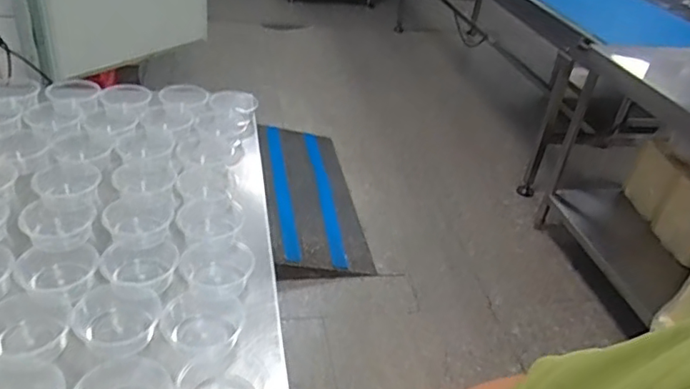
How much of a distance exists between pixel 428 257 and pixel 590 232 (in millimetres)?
593

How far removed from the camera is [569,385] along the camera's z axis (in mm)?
330

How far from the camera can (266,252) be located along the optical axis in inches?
35.37

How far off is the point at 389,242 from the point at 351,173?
62.5 centimetres

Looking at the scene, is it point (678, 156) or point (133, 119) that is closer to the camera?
point (133, 119)

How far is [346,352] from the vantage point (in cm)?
173.4

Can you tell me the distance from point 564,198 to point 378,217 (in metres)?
0.735

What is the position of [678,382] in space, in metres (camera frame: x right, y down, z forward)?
(0.139, 0.078, 0.239)

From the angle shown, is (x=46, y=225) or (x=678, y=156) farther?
(x=678, y=156)

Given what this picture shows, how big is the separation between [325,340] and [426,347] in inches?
12.65

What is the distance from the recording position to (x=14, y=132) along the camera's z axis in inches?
41.35

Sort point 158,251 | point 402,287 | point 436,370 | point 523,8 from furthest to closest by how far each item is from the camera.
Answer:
point 523,8
point 402,287
point 436,370
point 158,251

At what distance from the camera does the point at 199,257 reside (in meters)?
0.860

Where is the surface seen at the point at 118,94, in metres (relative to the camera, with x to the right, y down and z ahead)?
(-0.473, -0.210, 1.194)

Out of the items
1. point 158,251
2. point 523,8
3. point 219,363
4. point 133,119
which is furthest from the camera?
point 523,8

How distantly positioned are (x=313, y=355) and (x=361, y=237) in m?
0.551

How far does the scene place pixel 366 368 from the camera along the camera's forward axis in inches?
67.41

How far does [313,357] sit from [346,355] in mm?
112

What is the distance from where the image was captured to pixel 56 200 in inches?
36.16

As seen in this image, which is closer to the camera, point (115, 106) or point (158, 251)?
point (158, 251)

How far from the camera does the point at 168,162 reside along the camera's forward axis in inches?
41.20

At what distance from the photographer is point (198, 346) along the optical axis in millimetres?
714

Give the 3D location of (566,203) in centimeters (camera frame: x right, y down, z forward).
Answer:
(85.6, 3.4, 220.1)
